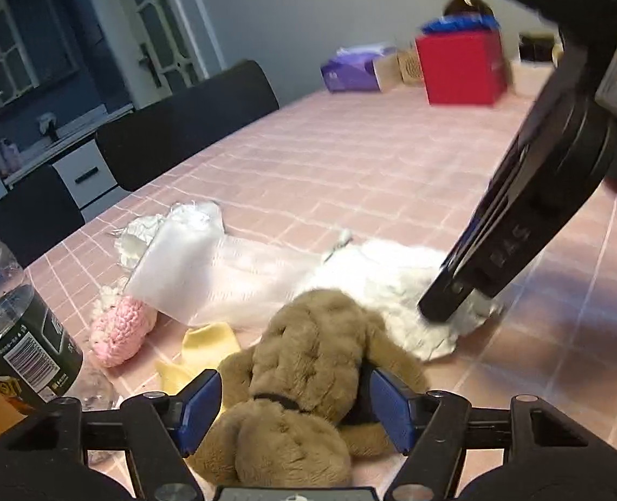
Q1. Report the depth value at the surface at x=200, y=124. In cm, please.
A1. 81.9

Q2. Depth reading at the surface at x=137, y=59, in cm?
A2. 176.3

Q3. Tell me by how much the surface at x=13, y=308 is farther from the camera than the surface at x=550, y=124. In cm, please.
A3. 5.2

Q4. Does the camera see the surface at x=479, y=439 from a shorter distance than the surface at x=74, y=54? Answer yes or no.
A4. Yes

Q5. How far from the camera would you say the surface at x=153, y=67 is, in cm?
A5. 178.5

